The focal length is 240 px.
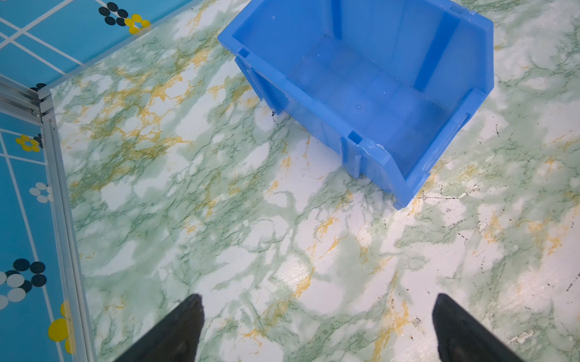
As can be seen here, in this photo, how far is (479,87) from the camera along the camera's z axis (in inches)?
8.63

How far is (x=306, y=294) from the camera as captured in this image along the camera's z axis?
276mm

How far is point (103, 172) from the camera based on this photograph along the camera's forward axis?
1.242ft

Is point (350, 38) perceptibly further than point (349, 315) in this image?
Yes

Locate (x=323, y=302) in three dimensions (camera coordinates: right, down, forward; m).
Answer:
(0.041, 0.128, 0.270)

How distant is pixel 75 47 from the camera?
17.04 inches

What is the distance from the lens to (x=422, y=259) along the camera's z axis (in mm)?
253

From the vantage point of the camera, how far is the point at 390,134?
0.944 feet

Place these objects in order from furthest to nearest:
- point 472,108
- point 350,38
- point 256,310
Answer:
point 350,38
point 256,310
point 472,108

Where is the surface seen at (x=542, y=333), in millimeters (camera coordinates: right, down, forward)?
(251, 142, 213)

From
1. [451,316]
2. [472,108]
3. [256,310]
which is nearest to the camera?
[451,316]

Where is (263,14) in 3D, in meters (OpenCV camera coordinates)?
(-0.027, -0.166, 0.249)

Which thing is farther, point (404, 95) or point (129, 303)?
point (129, 303)

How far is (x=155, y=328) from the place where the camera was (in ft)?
0.260

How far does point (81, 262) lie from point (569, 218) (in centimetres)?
59.7

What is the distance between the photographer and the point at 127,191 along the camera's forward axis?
0.363 metres

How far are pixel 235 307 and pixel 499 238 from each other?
30.7 centimetres

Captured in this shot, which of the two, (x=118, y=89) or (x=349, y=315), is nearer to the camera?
(x=349, y=315)

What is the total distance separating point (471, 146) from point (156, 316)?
0.431 meters

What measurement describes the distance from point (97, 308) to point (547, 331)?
20.13 inches

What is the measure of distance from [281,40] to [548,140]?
0.338 meters

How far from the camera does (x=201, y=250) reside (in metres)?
0.319

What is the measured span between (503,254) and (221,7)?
0.516 metres
